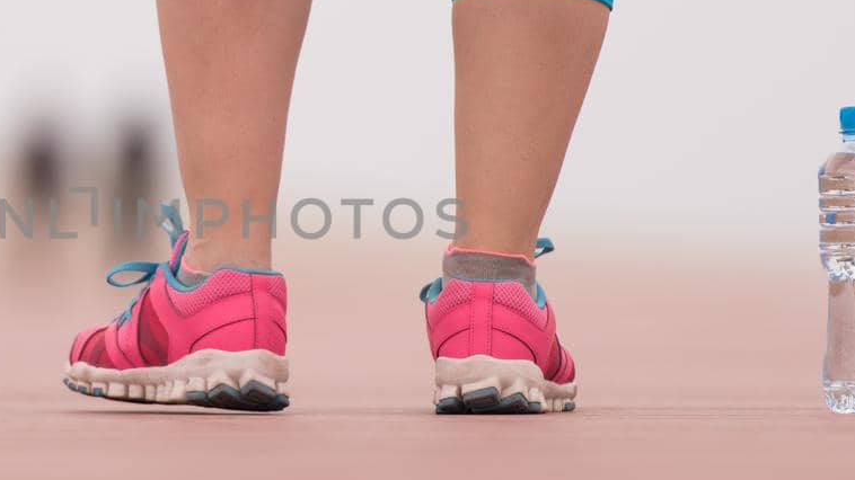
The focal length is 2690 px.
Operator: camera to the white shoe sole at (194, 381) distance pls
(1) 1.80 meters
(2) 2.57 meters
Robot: (1)
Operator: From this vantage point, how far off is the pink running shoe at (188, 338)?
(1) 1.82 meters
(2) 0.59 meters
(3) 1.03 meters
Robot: (1)
